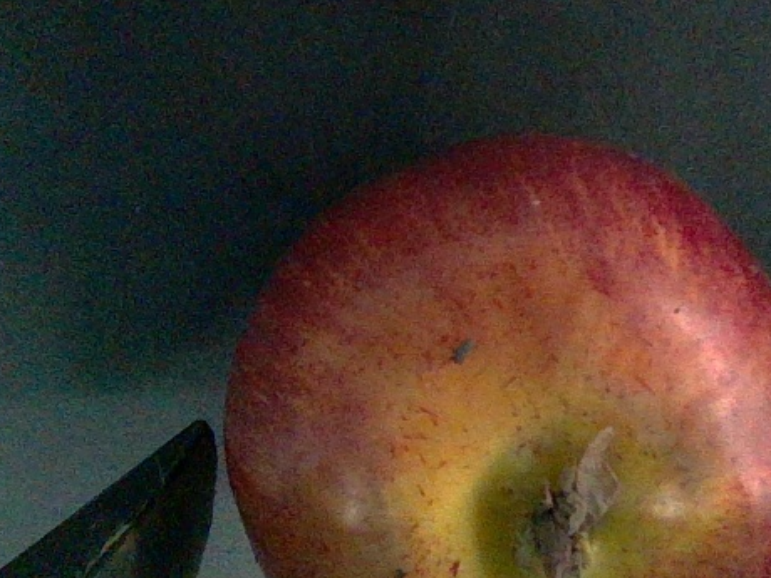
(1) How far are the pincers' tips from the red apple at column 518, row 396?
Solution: 38 millimetres
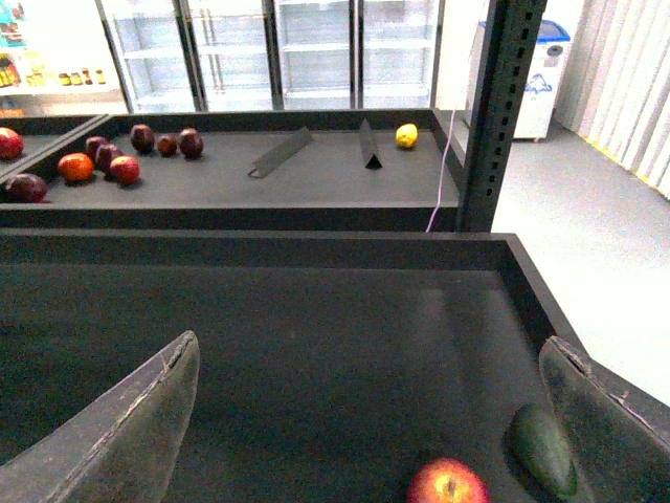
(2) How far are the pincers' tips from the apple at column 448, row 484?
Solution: 383 millimetres
